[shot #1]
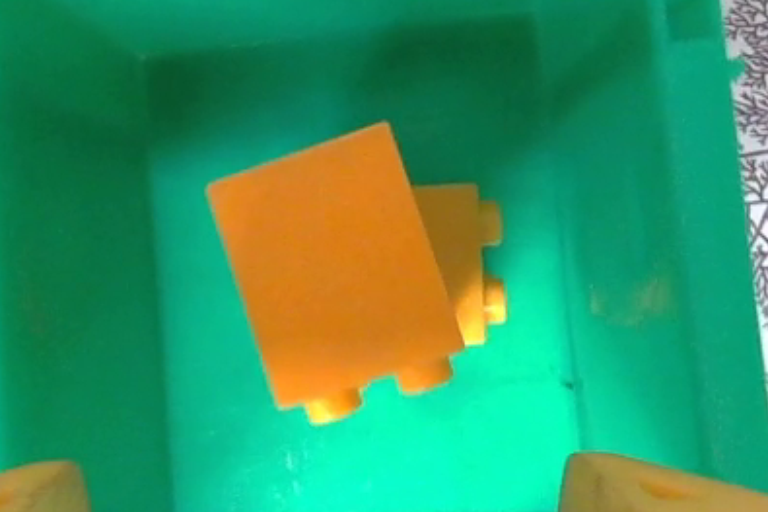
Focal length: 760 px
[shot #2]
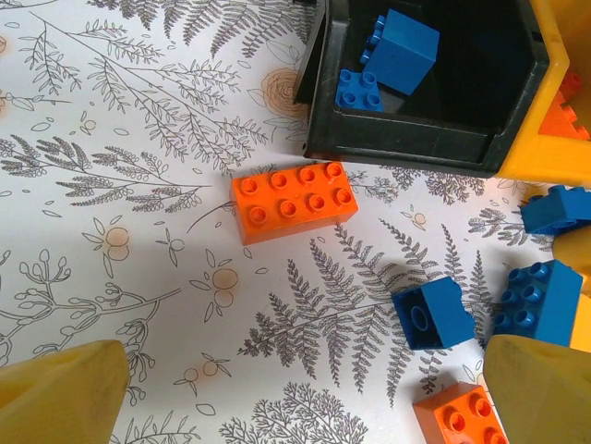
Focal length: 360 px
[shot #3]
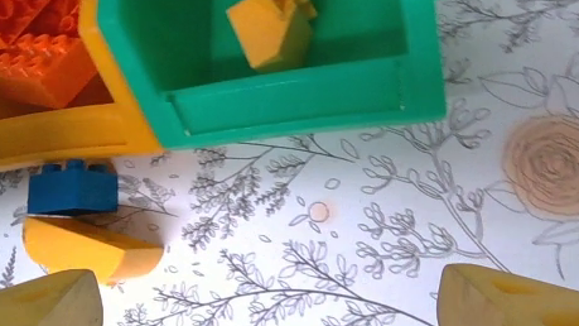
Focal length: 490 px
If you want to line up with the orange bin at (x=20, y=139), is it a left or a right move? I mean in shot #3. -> Left.
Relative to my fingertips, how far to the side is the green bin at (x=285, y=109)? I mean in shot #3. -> Right 0.8 centimetres.
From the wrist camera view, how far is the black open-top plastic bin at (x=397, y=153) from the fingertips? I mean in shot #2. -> About 13.9 centimetres.
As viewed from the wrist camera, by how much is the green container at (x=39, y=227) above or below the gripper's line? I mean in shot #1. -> Up 1.3 centimetres.
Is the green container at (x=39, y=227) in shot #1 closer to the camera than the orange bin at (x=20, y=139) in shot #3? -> Yes.
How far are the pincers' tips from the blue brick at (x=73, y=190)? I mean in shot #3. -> About 16.8 centimetres.
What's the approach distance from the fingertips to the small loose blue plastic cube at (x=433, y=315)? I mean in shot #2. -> About 6.7 centimetres.
